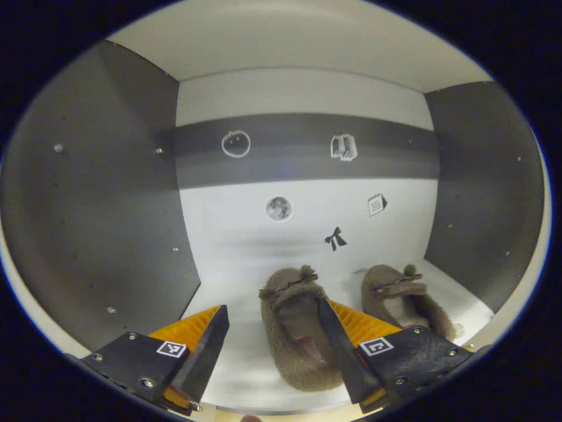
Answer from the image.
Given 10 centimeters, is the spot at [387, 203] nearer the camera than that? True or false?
false

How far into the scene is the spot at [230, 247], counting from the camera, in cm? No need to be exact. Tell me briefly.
From the lens, the spot at [230, 247] is about 32 centimeters away.

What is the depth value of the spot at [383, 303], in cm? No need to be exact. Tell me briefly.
Along the camera's viewing axis, the spot at [383, 303] is 18 centimeters out.

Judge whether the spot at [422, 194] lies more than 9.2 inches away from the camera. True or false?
true

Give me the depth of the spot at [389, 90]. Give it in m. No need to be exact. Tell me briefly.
Relative to the camera, the spot at [389, 90] sits at a depth of 0.24 meters.

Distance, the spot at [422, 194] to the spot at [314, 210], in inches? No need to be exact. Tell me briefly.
The distance of the spot at [422, 194] from the spot at [314, 210] is about 10 inches.

